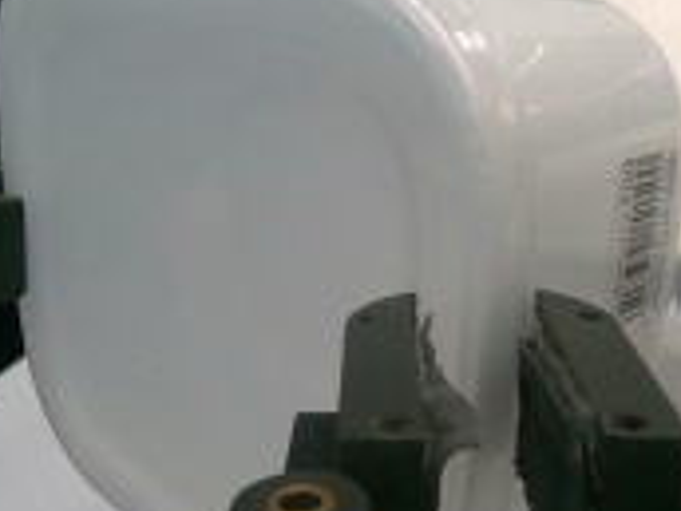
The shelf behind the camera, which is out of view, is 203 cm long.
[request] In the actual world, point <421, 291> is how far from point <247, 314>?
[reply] Approx. 56 mm
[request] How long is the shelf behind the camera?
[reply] The shelf behind the camera is 203 cm long.
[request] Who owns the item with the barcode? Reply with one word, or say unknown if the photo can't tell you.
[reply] Unknown
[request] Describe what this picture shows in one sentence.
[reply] A close-up of a whitish, rounded-corner plastic container with a barcode on its side, with the dark jaws of a gripper in front of it.
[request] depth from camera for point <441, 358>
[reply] Approx. 113 mm
